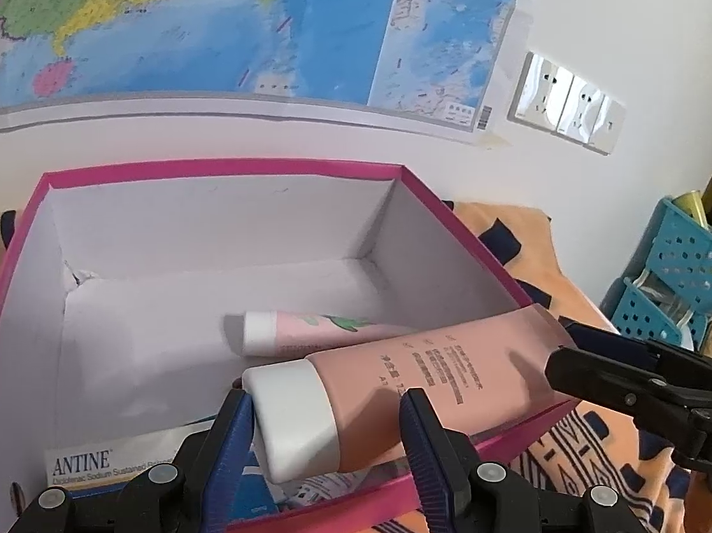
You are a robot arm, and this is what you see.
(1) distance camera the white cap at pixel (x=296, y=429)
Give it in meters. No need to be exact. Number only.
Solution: 0.11
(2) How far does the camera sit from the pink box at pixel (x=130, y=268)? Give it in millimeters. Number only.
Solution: 296
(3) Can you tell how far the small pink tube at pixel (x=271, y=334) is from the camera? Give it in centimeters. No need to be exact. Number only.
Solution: 26
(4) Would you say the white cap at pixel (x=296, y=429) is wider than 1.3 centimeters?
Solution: yep
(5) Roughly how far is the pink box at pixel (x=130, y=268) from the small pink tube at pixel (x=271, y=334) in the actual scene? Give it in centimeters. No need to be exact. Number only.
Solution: 14
